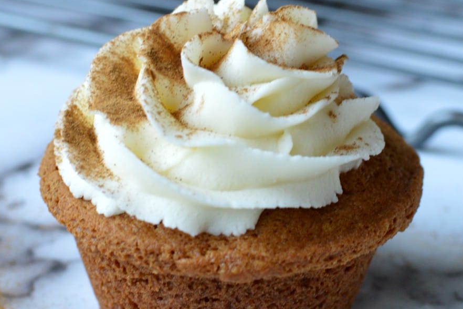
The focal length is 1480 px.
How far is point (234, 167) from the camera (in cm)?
26.4
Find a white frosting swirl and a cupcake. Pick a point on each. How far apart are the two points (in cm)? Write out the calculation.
White frosting swirl: at (216, 118), depth ≈ 26.8 cm
Cupcake: at (228, 183), depth ≈ 26.4 cm
Difference across the image ≈ 1.2 cm
Depth difference = 26.8 - 26.4 = 0.4 cm
Total distance = √(difference across the image² + depth difference²) = √(1.2² + 0.4²) = 1.3 cm
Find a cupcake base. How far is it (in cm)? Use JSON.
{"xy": [244, 269], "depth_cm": 26.3}
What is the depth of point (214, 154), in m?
0.26
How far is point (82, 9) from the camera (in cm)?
44.1
